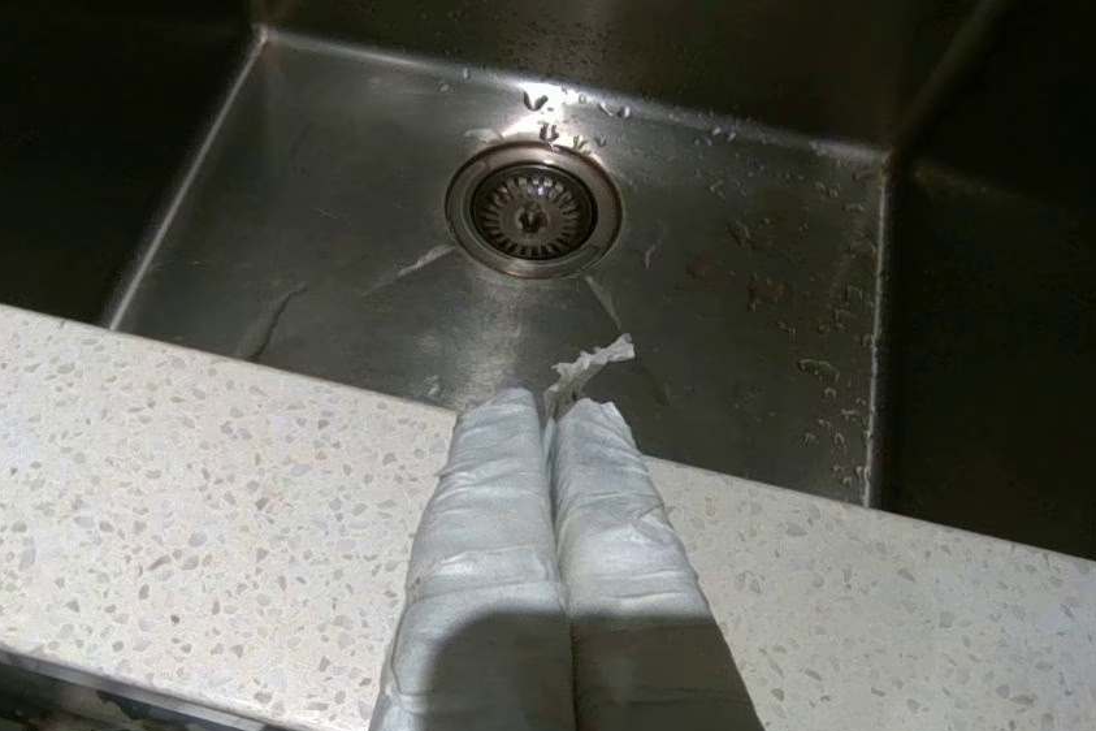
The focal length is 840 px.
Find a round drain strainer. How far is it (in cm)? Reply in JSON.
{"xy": [533, 197], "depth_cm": 57.7}
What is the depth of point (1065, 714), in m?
0.208
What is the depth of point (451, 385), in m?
0.507
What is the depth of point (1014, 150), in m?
0.439
